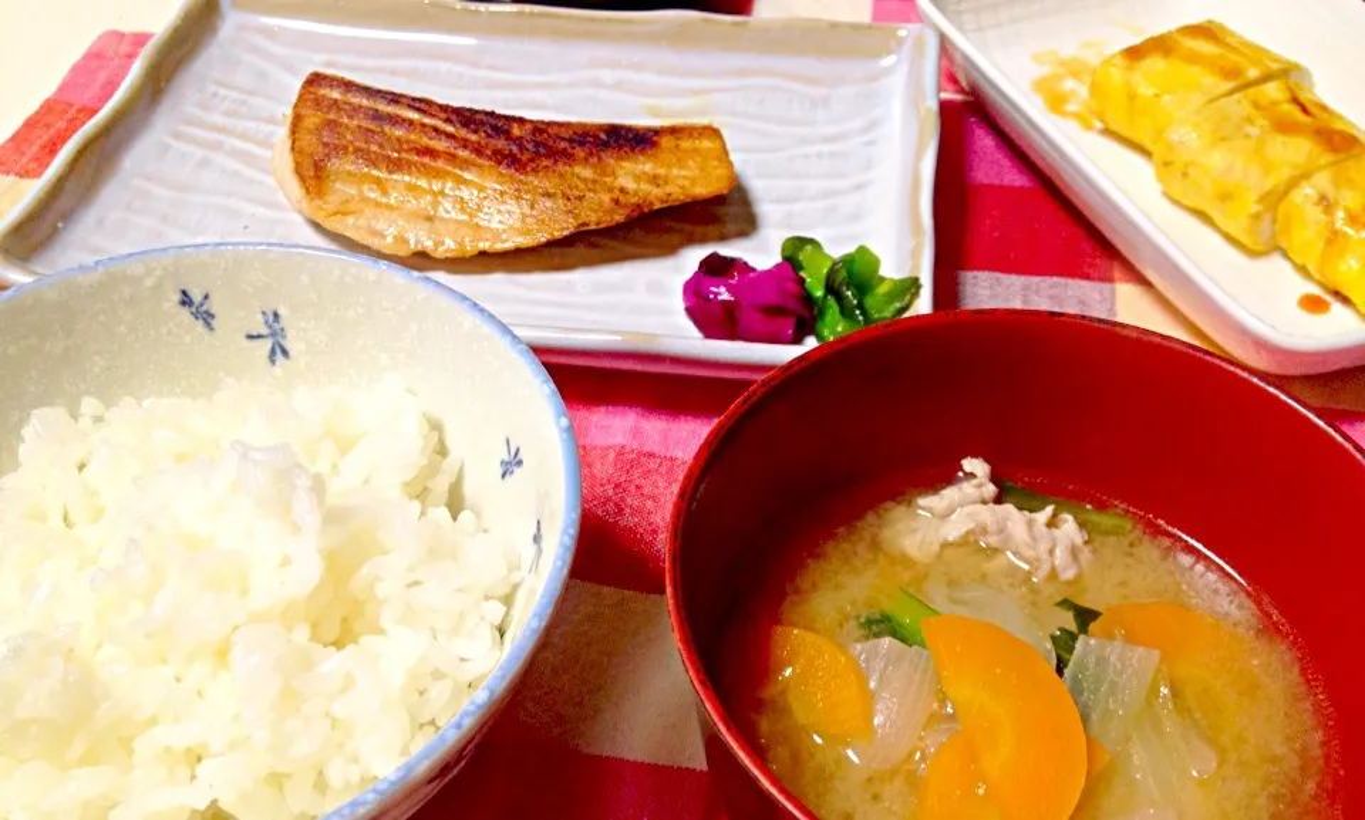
What depth does the camera see the purple pickled vegetable seen at [748, 301] at? Round it.
=> Close to 40 cm.
I'd like to know which is nearer the camera: pixel [478, 367] or the grilled fish fillet seen at [479, 171].
=> Pixel [478, 367], I think.
Please tell me the depth of pixel [792, 303] as seen from the camera. Round it.
=> Estimated at 40 cm.
Is pixel [260, 327] out past 15 cm from the camera? (yes/no)
=> Yes.
